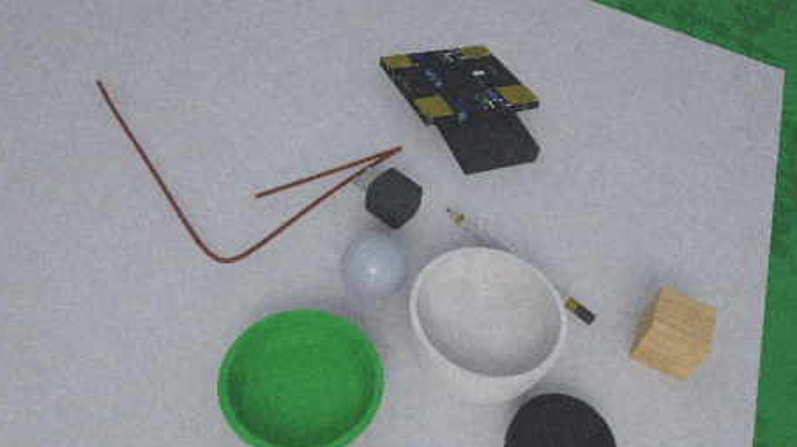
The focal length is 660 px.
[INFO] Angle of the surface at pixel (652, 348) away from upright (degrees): 0 degrees
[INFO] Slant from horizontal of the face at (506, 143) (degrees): 1 degree
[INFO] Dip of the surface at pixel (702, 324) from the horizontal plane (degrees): 0 degrees
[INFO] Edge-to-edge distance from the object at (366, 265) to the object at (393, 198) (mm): 23 millimetres
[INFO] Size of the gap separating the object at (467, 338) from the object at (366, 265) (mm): 7 millimetres
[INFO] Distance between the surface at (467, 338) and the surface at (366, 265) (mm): 71 millimetres
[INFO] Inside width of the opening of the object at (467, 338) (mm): 80 millimetres
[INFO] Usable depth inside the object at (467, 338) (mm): 22 millimetres
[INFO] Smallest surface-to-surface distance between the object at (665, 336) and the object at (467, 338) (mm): 46 millimetres
